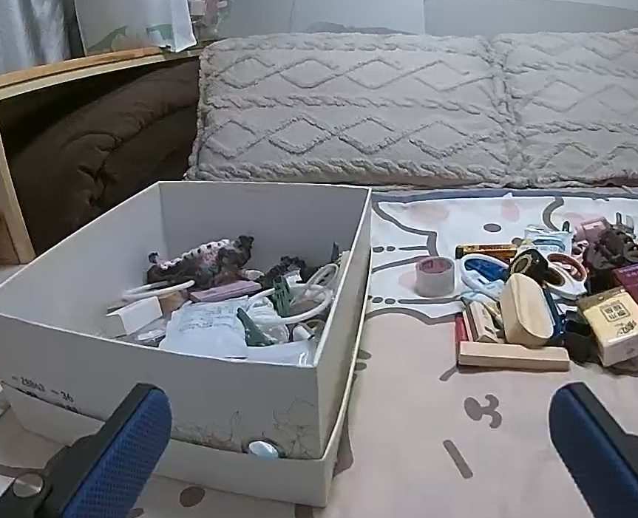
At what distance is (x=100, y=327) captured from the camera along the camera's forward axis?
42.9 centimetres

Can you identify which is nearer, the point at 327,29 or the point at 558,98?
the point at 558,98

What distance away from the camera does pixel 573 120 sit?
80.6 centimetres

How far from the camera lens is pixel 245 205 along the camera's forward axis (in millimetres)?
519

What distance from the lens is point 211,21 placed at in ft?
3.353

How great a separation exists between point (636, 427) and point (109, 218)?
512 millimetres

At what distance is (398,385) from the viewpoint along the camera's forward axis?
0.364 meters

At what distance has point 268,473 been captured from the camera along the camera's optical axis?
0.253m

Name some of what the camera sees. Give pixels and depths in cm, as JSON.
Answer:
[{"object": "white box", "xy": [243, 387], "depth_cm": 22.7}]

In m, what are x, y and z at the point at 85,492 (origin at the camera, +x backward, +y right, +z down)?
(-0.068, -0.044, 0.042)

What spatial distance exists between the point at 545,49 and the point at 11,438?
44.36 inches

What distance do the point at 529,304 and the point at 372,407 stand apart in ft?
0.572

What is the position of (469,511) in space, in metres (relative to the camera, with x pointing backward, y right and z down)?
(-0.236, 0.089, 0.154)

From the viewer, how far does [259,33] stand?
1.356m

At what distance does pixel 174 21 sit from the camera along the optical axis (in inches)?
34.92

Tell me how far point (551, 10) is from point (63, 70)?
4.281 ft

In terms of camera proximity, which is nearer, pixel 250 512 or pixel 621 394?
pixel 250 512

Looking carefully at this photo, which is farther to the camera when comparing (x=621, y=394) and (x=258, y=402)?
(x=621, y=394)
